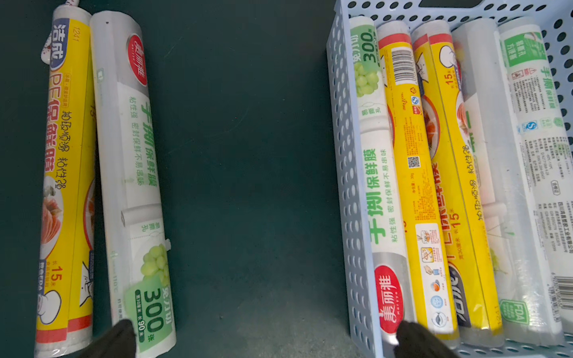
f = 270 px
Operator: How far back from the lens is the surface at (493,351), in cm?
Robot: 24.0 cm.
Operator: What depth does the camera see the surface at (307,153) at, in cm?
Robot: 29.4 cm.
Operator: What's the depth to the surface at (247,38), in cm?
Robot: 31.2 cm.
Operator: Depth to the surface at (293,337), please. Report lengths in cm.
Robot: 25.7 cm.
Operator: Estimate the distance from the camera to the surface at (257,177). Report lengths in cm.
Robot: 28.2 cm.
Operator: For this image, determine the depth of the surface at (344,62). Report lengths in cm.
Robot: 25.8 cm.
